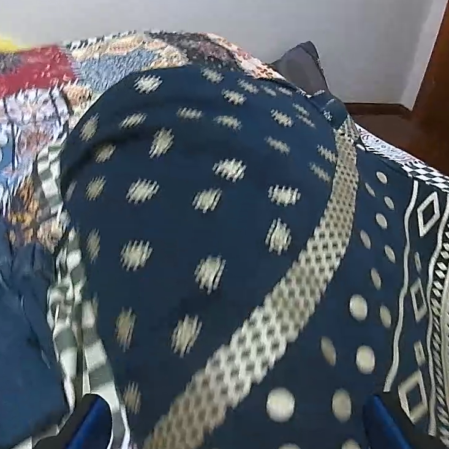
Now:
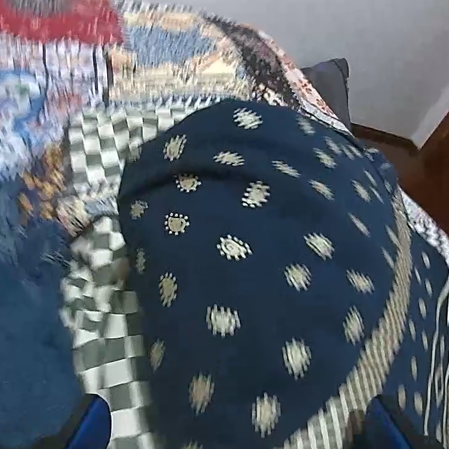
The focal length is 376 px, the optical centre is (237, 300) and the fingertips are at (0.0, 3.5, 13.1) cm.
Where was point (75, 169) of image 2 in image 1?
[47, 194]
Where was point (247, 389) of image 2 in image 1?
[167, 316]
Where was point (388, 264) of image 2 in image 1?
[321, 178]
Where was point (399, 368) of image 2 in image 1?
[352, 277]
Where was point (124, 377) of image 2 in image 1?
[99, 358]
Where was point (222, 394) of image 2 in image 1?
[143, 324]
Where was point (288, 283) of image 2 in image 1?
[196, 208]
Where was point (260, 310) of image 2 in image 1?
[172, 240]
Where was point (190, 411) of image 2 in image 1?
[120, 350]
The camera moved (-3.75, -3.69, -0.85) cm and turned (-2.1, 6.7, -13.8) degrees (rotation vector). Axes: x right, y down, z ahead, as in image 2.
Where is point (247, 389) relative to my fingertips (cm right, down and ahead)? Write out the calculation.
In image 1: (167, 316)
Lens distortion: small
Corrected for the turn = (167, 316) rotated by (2.1, -6.7, 13.8) degrees = (121, 280)
Parallax in x = 121 − 247 = -126 px
Pixels from centre = 121 − 237 = -116 px
Depth = (focal length × move right − pixels from centre × move ahead) / parallax = (376 × (-3.75) − (-116) × (-0.85)) / (-126) = (-1410 − 98.6) / (-126) = -1508.6 / (-126) = 12.0 cm
Right of the camera = (x − centre x) × depth / focal length = (247 − 237) × 12.0 / 376 = 0.3 cm
Down from the camera = (y − centre y) × depth / focal length = (389 − 300) × 12.0 / 376 = 2.8 cm
Offset = (right, down, depth) − fingertips = (0.3, 2.8, 12.0) − (0.0, 3.5, 13.1) = (0.3, -0.7, -1.1) cm
Between the fingers? yes
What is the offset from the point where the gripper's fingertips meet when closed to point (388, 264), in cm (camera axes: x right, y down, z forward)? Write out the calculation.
In image 1: (321, 178)
Lens distortion: noticeable, but triangulation still works here
Corrected for the turn = (321, 178) rotated by (2.1, -6.7, 13.8) degrees = (305, 184)
Parallax in x = 305 − 388 = -83 px
Pixels from centre = 305 − 237 = 68 px
Depth = (focal length × move right − pixels from centre × move ahead) / parallax = (376 × (-3.75) − 68 × (-0.85)) / (-83) = (-1410 − (-57.8)) / (-83) = -1352.2 / (-83) = 16.3 cm
Right of the camera ≈ 6.9 cm
Down from the camera ≈ -1.7 cm
Offset = (right, down, depth) − fingertips = (6.9, -1.7, 16.3) − (0.0, 3.5, 13.1) = (6.9, -5.2, 3.2) cm
Between the fingers? no
